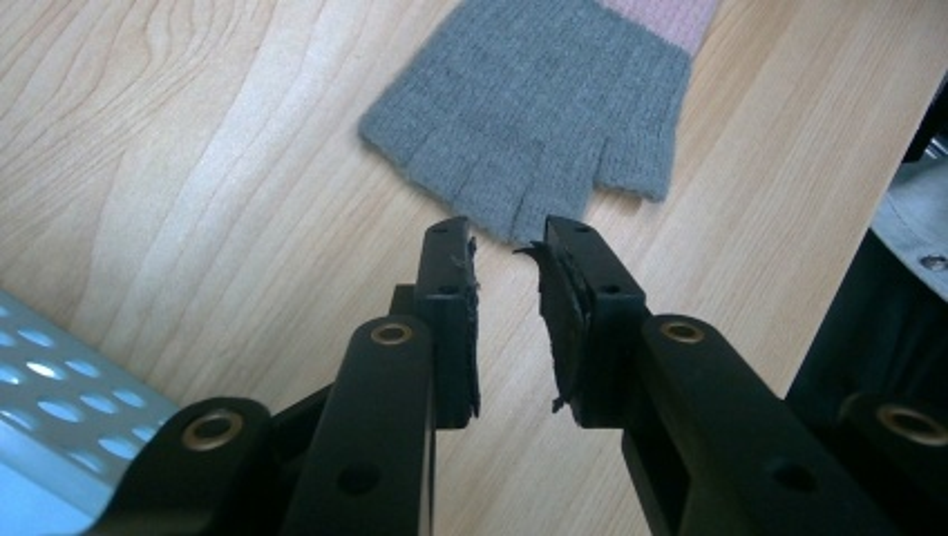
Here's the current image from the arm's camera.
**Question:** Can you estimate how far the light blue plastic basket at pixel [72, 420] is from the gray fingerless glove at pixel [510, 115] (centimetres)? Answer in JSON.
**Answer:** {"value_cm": 15.8}

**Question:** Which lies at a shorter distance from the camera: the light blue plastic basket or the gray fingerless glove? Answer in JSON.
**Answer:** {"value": "light blue plastic basket"}

